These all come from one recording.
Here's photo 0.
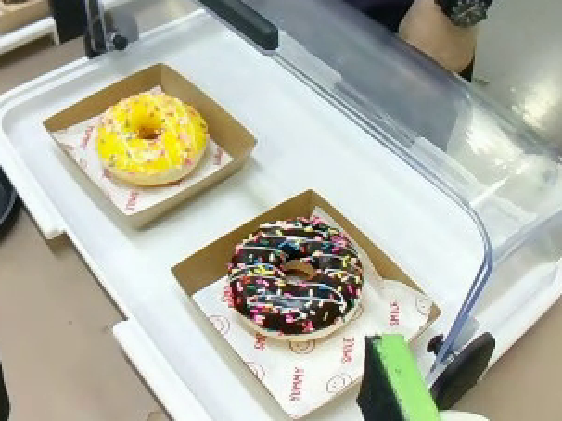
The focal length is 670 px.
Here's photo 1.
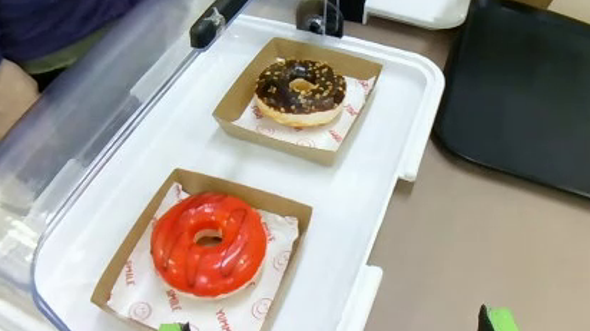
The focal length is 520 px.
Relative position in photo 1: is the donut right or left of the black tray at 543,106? Left
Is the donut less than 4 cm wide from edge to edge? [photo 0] No
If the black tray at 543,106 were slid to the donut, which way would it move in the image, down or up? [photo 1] Down
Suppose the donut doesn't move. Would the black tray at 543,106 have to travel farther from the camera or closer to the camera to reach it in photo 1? Closer
